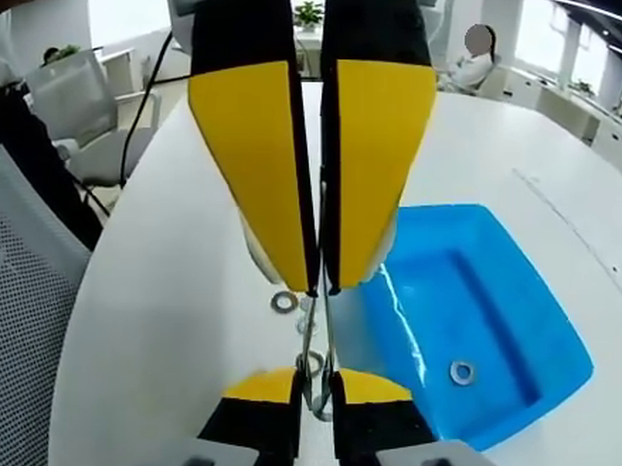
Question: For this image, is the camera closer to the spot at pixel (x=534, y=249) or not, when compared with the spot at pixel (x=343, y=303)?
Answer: No.

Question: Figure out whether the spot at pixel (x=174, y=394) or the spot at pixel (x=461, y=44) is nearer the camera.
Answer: The spot at pixel (x=174, y=394).

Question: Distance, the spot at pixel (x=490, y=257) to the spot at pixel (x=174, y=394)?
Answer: Around 25.2 cm.

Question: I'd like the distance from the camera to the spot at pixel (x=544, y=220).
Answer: Around 30.4 cm.

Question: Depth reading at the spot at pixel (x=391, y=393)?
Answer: Around 8.2 cm.

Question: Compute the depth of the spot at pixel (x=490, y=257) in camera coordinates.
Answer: Around 21.1 cm.

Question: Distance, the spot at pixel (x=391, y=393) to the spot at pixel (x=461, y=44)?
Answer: Around 458.3 cm.

